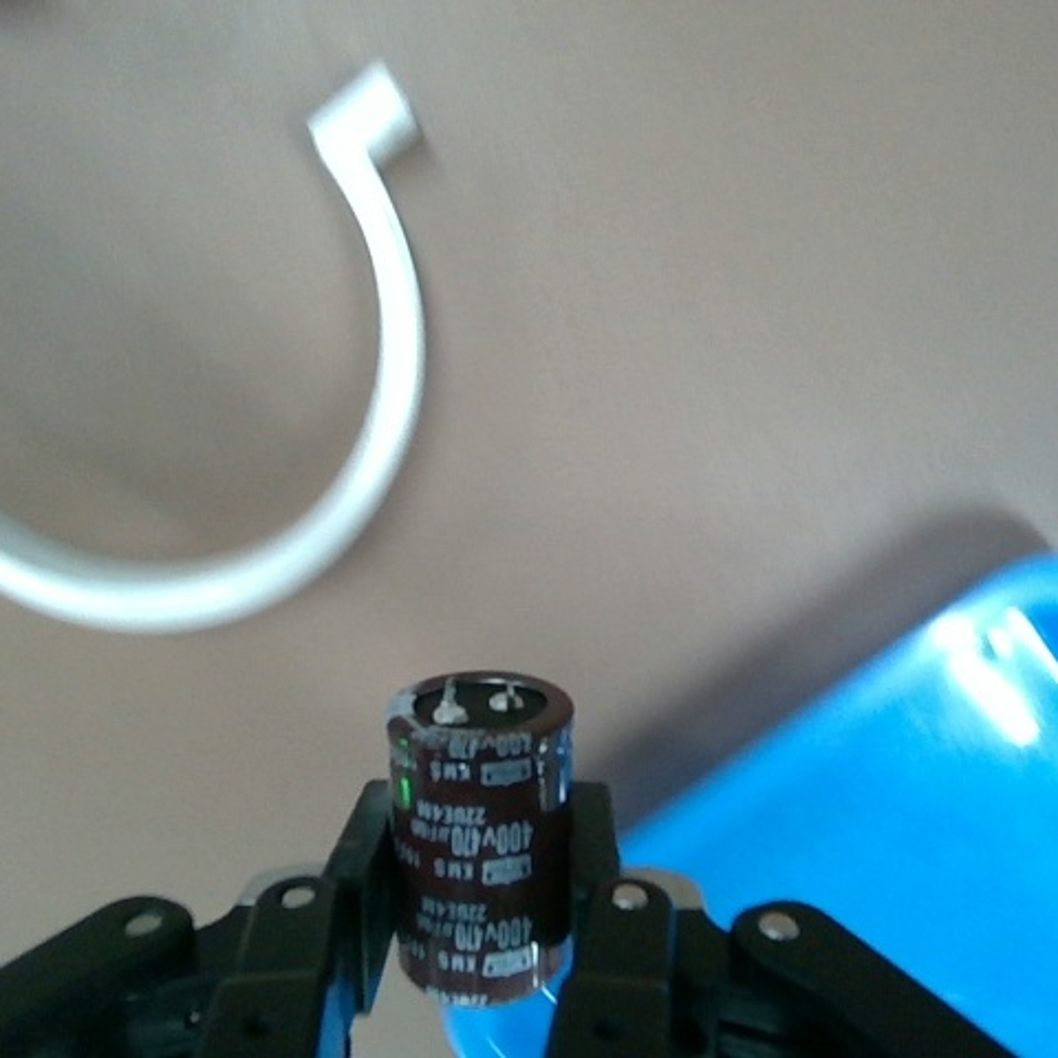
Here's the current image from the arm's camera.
would the capacitor be more than 1.3 cm across
Return a boolean.

True

Depth to the capacitor, please. In cm, please. No need to be exact. Number only.

13

How big is the capacitor along its longest side? In cm, please. No need to be exact. Number only.

5

